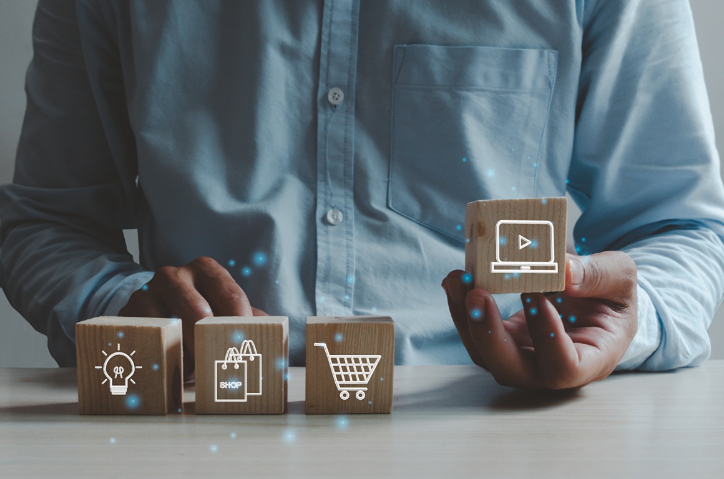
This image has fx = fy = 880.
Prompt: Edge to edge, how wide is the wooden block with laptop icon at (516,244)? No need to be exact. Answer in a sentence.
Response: The estimated width of the wooden block with laptop icon at (516,244) is 44 millimetres.

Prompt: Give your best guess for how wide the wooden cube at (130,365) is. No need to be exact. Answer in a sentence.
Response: The estimated width of the wooden cube at (130,365) is 47 millimetres.

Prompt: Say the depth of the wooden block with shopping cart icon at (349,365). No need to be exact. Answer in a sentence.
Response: The distance from the camera to the wooden block with shopping cart icon at (349,365) is 428 millimetres.

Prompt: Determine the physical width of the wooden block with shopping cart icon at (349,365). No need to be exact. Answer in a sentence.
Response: A gripper closing on the wooden block with shopping cart icon at (349,365) needs an opening of about 47 millimetres.

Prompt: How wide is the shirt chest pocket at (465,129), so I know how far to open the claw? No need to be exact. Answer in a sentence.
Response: The width across the shirt chest pocket at (465,129) works out to 116 millimetres.

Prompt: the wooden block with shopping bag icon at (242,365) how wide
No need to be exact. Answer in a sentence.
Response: A gripper closing on the wooden block with shopping bag icon at (242,365) needs an opening of about 46 millimetres.

